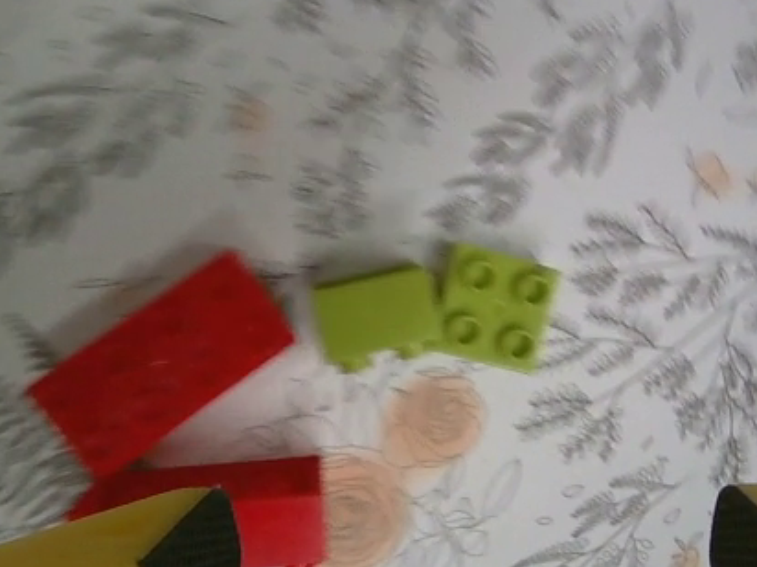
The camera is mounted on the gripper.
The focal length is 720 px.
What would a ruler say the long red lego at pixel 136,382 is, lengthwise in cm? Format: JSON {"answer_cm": 6.3}
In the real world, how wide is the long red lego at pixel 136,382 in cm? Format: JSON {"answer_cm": 3.0}
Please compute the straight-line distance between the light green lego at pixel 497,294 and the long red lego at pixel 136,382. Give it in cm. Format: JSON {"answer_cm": 9.9}
